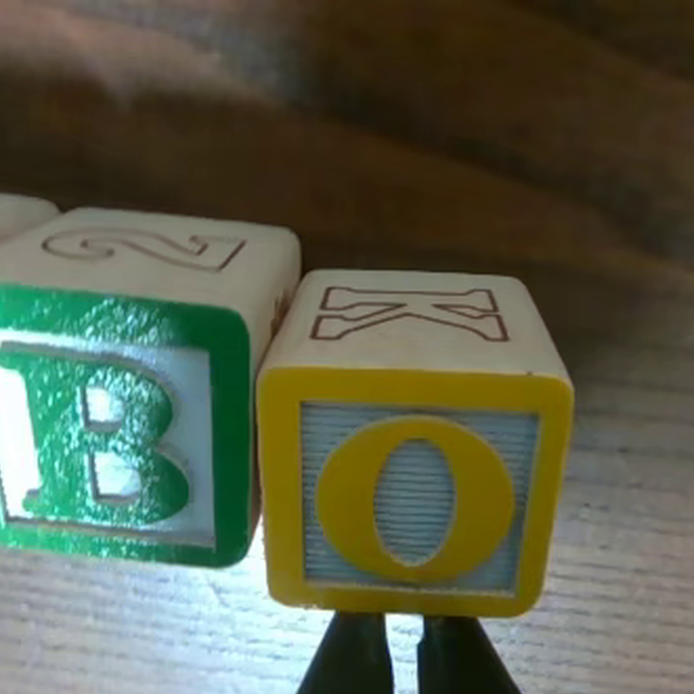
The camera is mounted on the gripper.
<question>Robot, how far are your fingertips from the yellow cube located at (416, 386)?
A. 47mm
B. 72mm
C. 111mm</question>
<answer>A.</answer>
